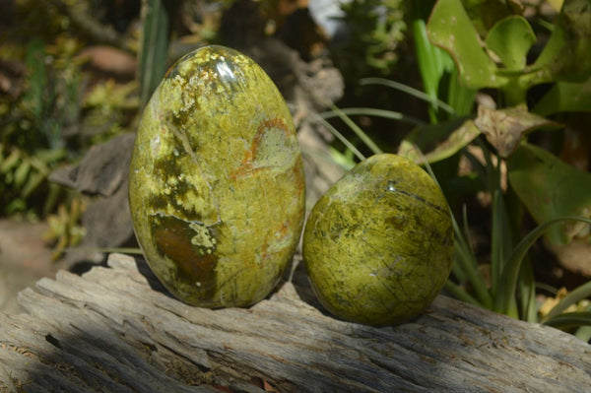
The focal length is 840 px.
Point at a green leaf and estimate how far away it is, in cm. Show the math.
Pixel: (511, 41)
Edge pixels: (510, 16), (513, 70)
Apparent span = √((513 − 510)² + (70 − 16)²) = 54 px
Physical span ≈ 3.1 cm
Depth = focal length × physical span / apparent span = 840 × 3.1 / 54 = 48.2 cm
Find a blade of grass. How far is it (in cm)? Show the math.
Pixel: (466, 255)
Edge pixels: (415, 145), (490, 308)
Apparent span = √((490 − 415)² + (308 − 145)²) = 179 px
Physical span ≈ 10.6 cm
Depth = focal length × physical span / apparent span = 840 × 10.6 / 179 = 49.7 cm
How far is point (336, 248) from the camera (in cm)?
42.0
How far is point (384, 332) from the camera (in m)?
0.435
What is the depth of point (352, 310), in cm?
42.9
